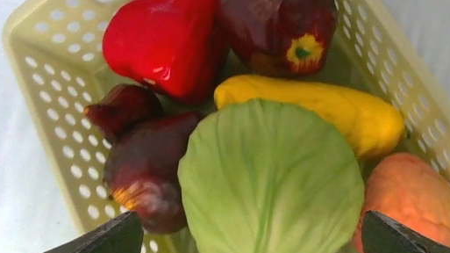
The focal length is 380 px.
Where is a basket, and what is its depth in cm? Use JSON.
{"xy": [53, 27], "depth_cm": 25.9}
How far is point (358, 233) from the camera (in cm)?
22.2
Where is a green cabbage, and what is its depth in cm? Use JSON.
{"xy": [271, 179], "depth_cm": 16.9}
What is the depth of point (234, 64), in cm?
28.4
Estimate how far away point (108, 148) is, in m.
0.285
